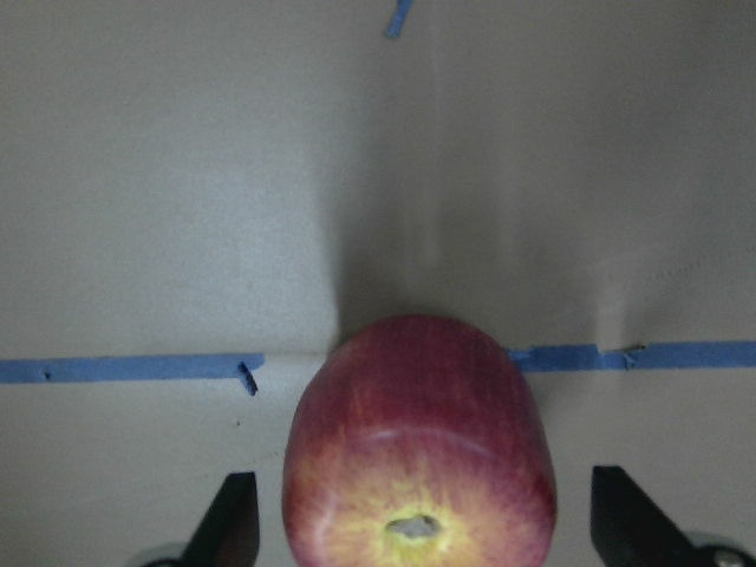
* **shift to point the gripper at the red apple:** Left by 3 millimeters, up by 20 millimeters
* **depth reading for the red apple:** 125 millimeters
